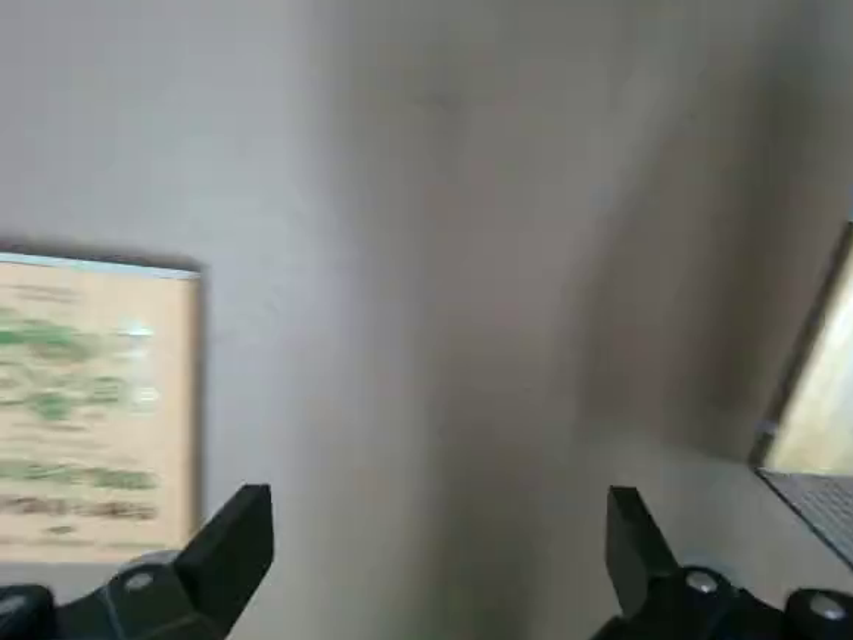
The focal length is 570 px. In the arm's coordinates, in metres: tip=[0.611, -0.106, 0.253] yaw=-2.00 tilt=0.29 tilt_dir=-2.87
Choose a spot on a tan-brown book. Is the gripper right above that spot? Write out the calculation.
Tan-brown book: at (89, 406)
Where the gripper would land: (397, 260)
Gap right in the picture ≈ -0.211 m
Gap up in the picture ≈ -0.087 m
Picture right, in the arm's axes = (cos(yaw), sin(yaw)) = (cos(-2.00), sin(-2.00)) = (-0.416, -0.909)
Picture up, in the arm's axes = (-sin(yaw), cos(yaw)) = (0.909, -0.416)
Move = gap right * picture right + gap up * picture up = -0.211 * (-0.416, -0.909) + (-0.087) * (0.909, -0.416) = (0.009, 0.228) m
Target = tip + move = (0.611, -0.106) + (0.009, 0.228) = (0.620, 0.122) m
Distance to move = sqrt(0.009^2 + 0.228^2) = 0.228 m
Lined up (within 0.02 m)? 0.228 >= 0.02, so no
